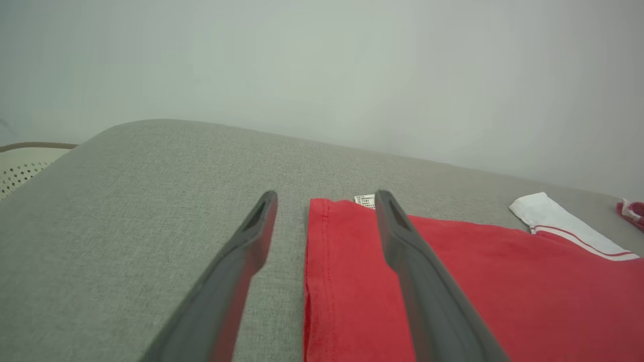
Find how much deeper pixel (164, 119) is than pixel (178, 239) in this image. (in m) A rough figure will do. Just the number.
0.17

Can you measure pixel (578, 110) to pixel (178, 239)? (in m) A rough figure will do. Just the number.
0.77

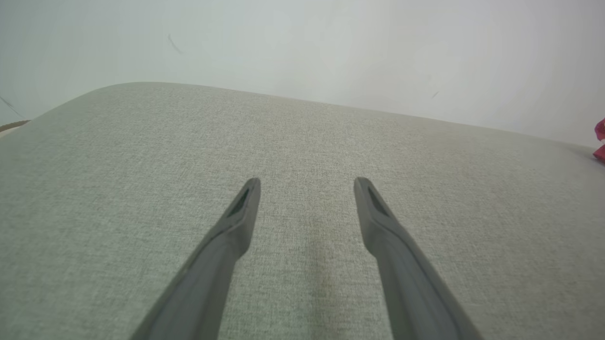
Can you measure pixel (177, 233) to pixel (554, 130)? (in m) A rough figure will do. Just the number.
0.83

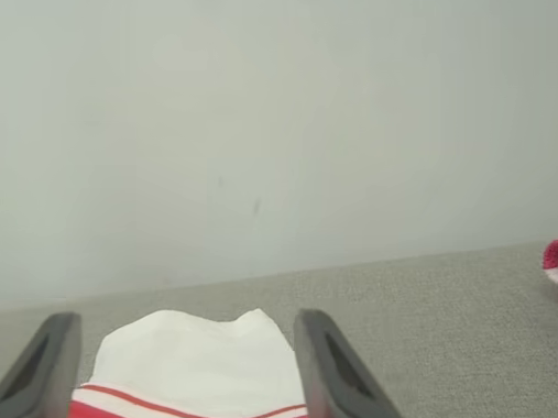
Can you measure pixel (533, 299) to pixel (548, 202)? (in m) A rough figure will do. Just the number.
0.23

